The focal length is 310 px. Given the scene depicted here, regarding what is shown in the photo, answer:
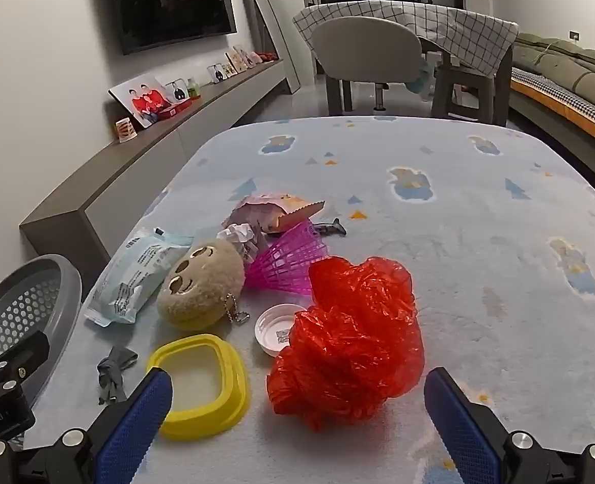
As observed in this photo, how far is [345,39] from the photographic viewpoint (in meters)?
0.828

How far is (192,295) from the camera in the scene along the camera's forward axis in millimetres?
200

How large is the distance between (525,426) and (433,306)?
113mm

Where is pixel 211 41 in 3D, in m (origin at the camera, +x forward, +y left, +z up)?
(1.862, 0.599, 1.467)

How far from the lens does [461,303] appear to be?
0.214 m

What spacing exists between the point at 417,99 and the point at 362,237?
2.780 meters

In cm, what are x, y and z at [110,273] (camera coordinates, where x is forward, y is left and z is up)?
(24.5, 16.8, -2.2)

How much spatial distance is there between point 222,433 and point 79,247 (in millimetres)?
749

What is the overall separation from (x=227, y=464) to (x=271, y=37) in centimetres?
330.8

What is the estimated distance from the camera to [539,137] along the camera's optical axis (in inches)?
64.90

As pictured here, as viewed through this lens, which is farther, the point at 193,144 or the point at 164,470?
the point at 193,144

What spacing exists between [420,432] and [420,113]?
2463 millimetres

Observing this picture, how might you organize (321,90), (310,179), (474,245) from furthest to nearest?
(321,90)
(310,179)
(474,245)

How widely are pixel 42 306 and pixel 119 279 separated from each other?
26.7cm

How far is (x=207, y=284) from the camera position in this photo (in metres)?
0.204

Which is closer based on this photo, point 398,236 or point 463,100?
point 398,236

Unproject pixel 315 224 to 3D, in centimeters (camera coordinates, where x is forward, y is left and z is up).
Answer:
(31.3, -1.8, 1.8)

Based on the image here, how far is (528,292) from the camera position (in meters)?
0.211

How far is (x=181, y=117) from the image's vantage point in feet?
3.626

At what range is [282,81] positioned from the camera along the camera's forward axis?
2.875m

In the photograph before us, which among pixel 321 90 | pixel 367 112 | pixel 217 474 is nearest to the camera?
pixel 217 474

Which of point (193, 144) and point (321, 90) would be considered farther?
point (321, 90)

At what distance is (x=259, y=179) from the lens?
1.337ft
